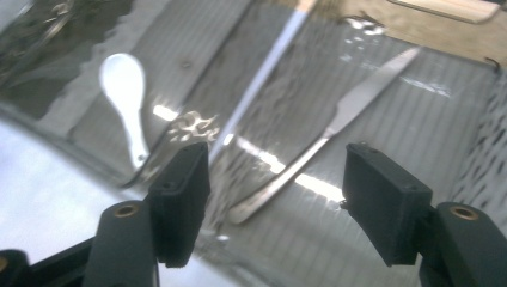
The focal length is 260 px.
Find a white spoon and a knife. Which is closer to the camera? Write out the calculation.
White spoon: pixel (122, 74), depth ≈ 26.4 cm
Knife: pixel (356, 99), depth ≈ 23.3 cm
Comparison: 23.3 < 26.4
Answer: knife
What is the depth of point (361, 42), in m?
0.259
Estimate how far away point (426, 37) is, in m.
0.243
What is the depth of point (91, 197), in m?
0.246
